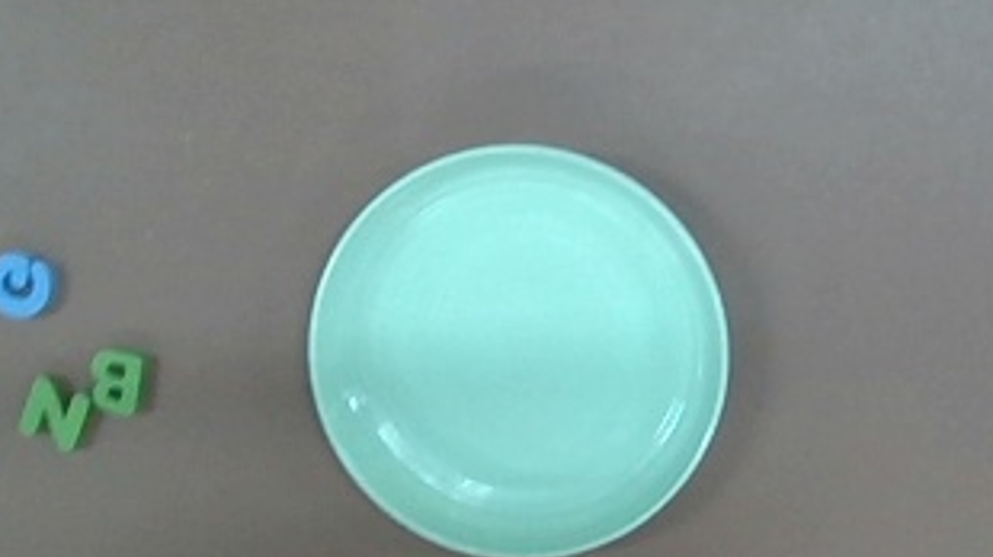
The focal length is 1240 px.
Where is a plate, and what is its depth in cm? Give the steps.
Position in the image: (517, 337)
Edges: (309, 352), (728, 352)
Size in pixels = 728 - 309 = 419 px
Real size ≈ 19.8 cm
Distance = focal length * real size / size in pixels = 1240 * 19.8 / 419 = 58.6 cm
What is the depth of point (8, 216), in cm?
60.3
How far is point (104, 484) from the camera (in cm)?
62.4
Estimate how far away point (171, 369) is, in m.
0.614
